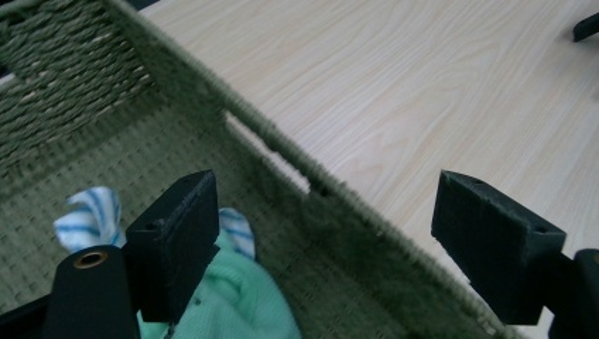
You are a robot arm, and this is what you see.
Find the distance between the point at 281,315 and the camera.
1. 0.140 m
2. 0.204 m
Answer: 2.
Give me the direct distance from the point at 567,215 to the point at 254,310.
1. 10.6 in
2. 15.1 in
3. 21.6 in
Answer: 1.
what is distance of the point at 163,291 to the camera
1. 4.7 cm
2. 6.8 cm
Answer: 2.
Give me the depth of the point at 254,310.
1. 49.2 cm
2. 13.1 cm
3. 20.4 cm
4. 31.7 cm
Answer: 3.
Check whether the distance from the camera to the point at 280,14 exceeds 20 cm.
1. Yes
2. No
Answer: 1.
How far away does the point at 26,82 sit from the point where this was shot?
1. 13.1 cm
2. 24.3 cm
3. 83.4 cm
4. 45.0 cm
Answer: 2.
